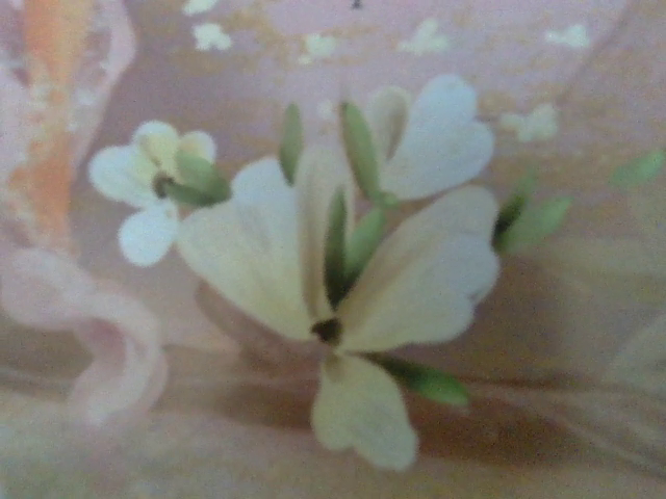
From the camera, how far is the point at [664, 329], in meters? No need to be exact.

The camera is 0.11 m from the point at [664, 329].

